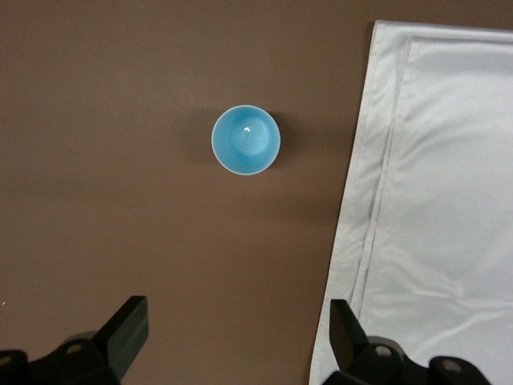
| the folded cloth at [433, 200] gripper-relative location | right: 256 mm / up: 31 mm / forward: 276 mm |
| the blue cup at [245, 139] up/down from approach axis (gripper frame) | up: 115 mm |
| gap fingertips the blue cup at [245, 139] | 291 mm |
